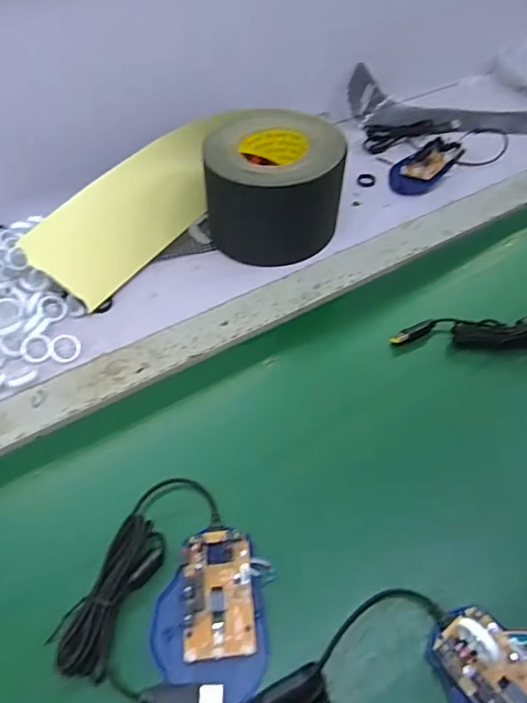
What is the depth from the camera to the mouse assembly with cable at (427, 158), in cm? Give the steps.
Edge pixels: (363, 148), (508, 136)
True span across the line of sight: about 19.8 cm
Apparent span = sqrt((508 - 363)^2 + (148 - 136)^2) = 145 px
Focal length: about 520 px
Distance from the camera = focal length * true span / apparent span = 520 * 19.8 / 145 = 71.0 cm
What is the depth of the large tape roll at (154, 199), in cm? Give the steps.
Edge pixels: (20, 244), (345, 169)
True span across the line of sight: about 35.4 cm
Apparent span = sqrt((345 - 20)^2 + (244 - 169)^2) = 334 px
Distance from the camera = focal length * true span / apparent span = 520 * 35.4 / 334 = 55.1 cm
